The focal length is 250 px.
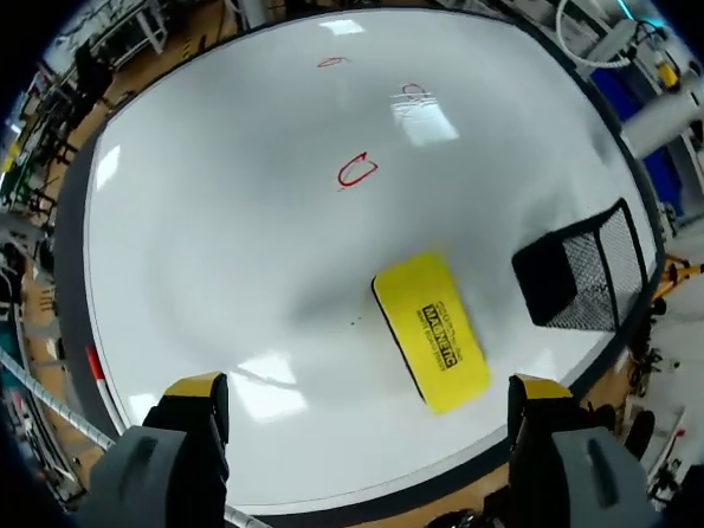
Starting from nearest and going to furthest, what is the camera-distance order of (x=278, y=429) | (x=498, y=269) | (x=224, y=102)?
(x=278, y=429)
(x=498, y=269)
(x=224, y=102)

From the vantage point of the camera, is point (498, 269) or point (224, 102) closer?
point (498, 269)

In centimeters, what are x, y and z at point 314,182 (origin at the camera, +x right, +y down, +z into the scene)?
(-3.1, -6.5, 19.3)

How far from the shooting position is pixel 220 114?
0.672ft

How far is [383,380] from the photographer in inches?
6.76

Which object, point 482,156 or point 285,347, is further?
point 482,156

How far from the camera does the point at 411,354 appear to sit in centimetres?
15.0

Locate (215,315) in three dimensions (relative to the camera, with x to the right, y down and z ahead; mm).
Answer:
(-110, 40, 177)

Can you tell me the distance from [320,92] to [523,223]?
0.24 meters

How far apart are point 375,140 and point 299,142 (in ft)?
0.22

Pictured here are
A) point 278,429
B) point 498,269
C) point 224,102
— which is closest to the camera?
point 278,429

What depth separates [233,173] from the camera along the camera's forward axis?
0.637ft

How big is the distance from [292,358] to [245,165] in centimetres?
16.6

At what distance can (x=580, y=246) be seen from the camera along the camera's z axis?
15.6 centimetres

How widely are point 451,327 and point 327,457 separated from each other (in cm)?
14.8

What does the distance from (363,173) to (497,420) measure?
250mm

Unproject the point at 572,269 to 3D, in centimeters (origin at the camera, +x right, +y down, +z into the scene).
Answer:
(21.7, 0.3, 17.6)

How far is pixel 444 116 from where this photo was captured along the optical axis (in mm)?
208

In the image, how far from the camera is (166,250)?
18.3 centimetres

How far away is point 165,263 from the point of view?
7.14 inches

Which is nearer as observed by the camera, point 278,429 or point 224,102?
point 278,429

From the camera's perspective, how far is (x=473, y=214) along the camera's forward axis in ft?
0.63

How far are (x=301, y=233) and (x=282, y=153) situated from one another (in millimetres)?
77
